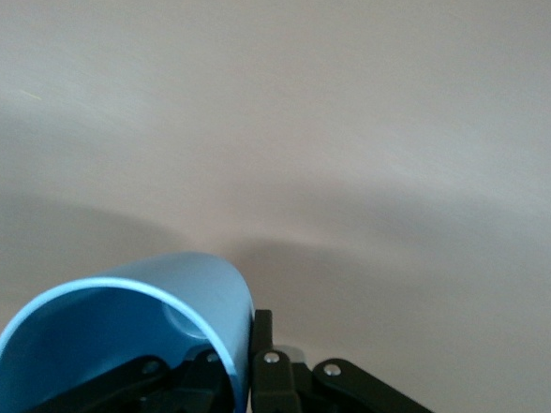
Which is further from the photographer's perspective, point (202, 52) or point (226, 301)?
point (202, 52)

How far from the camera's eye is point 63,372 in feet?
0.451

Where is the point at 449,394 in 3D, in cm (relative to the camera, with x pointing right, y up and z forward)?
(14.9, -16.1, 30.8)

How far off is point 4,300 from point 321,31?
11.81 inches

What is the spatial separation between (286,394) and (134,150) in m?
0.211

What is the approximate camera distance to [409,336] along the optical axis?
29.6 centimetres

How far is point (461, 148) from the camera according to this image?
27.7cm

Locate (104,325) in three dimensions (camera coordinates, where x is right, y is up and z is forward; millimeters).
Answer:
(-77, -54, 163)

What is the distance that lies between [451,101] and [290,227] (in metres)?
0.153

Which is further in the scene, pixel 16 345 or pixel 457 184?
pixel 457 184

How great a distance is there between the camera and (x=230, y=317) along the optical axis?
0.126m

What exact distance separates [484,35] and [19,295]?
392mm

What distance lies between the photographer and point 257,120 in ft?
0.853

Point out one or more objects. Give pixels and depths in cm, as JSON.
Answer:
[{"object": "cup", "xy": [121, 340], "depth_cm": 17.1}]

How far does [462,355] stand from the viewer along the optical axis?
11.95 inches

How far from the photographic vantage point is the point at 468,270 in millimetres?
293

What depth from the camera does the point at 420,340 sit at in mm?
298
